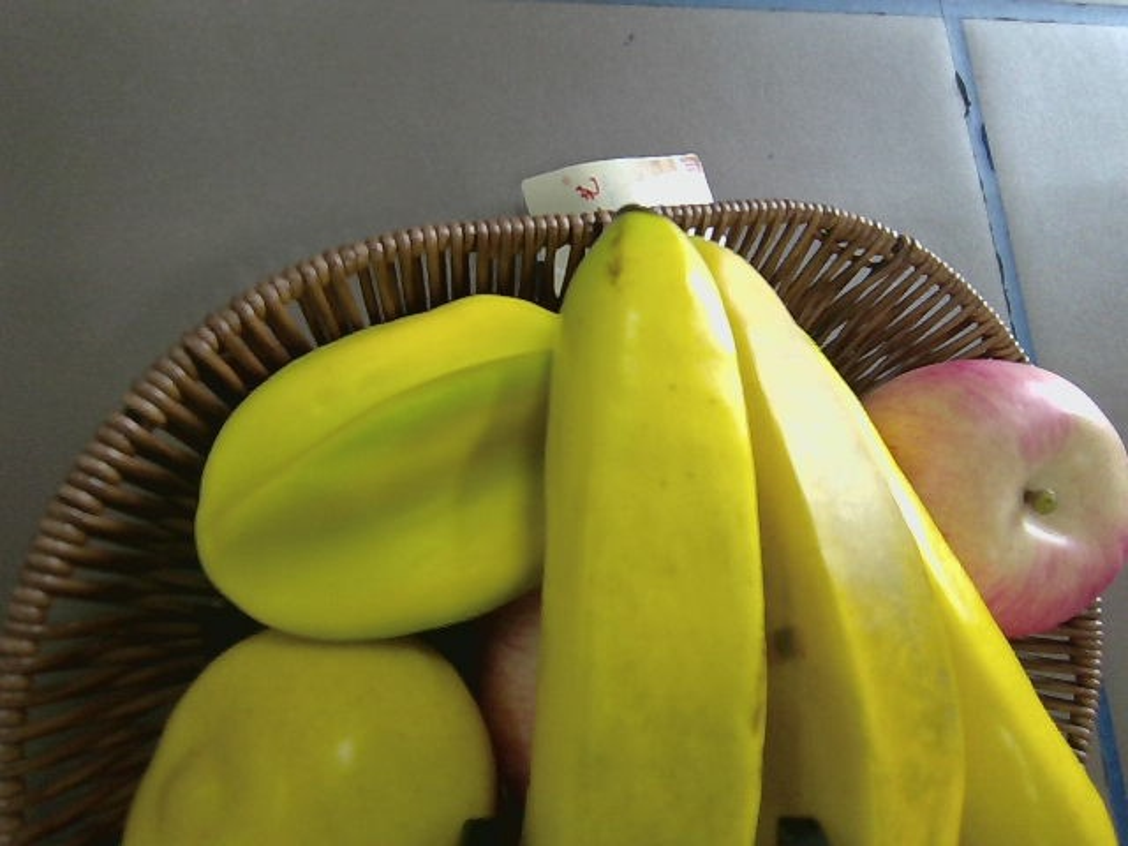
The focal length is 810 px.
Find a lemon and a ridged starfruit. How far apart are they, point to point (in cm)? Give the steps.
Lemon: at (298, 742), depth ≈ 14.7 cm
Ridged starfruit: at (371, 527), depth ≈ 15.8 cm
Offset across the image ≈ 3.9 cm
Depth offset = 15.8 - 14.7 = 1.1 cm
Straight-line distance = sqrt(offset across the image^2 + depth offset^2) = sqrt(3.9^2 + 1.1^2) = 4.1 cm
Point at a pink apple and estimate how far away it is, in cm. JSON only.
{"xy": [1007, 496], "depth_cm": 21.2}
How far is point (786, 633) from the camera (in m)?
0.151
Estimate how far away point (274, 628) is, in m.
0.160
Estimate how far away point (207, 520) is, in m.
0.159
